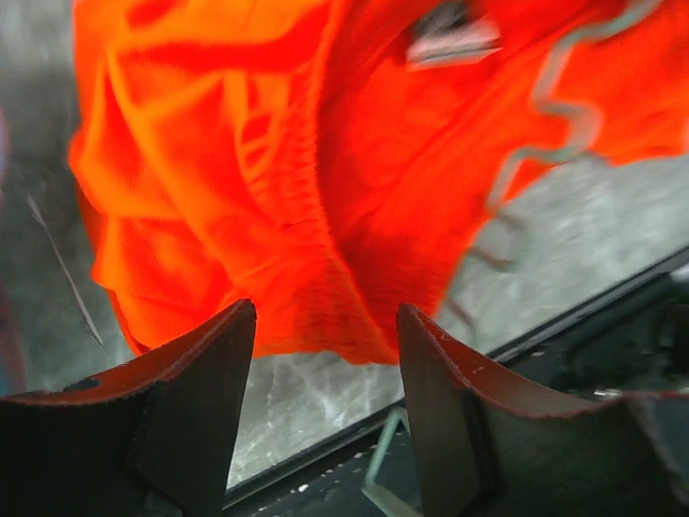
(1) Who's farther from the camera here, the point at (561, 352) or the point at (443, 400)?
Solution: point at (561, 352)
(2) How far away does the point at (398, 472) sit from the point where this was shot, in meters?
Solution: 0.269
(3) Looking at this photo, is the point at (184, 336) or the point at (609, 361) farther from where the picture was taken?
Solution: point at (609, 361)
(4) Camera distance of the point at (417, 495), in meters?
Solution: 0.273
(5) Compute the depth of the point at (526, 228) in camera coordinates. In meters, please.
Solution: 0.290
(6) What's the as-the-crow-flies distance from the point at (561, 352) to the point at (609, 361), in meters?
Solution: 0.037
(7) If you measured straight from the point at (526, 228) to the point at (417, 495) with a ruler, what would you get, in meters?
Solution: 0.193
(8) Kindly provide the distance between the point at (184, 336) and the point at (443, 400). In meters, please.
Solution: 0.065
